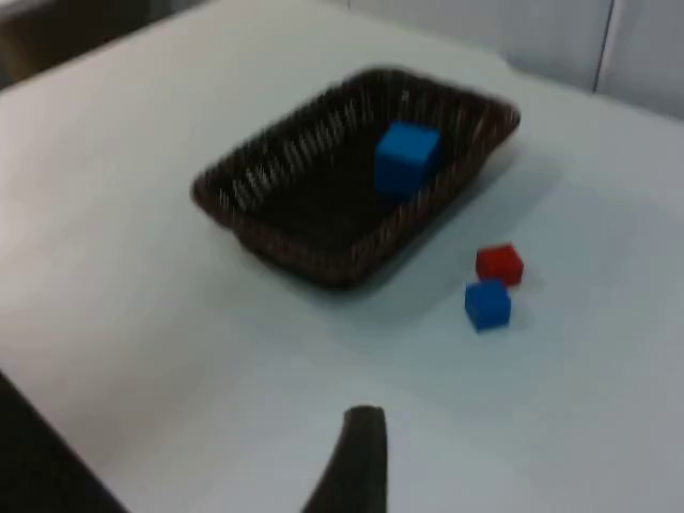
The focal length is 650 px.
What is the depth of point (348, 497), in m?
0.083
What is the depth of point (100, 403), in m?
0.501
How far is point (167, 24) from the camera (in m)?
1.033
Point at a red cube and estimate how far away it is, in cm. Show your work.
Pixel: (499, 262)
Opposite edges: (476, 265), (523, 265)
Size in pixels = 523 - 476 = 47 px
Actual size ≈ 3.8 cm
Distance from the camera = focal length × actual size / size in pixels = 650 × 3.8 / 47 = 52.6 cm
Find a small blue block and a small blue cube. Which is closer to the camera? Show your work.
Small blue block: at (487, 301), depth ≈ 51.2 cm
Small blue cube: at (407, 154), depth ≈ 60.8 cm
Comparison: 51.2 < 60.8
Answer: small blue block
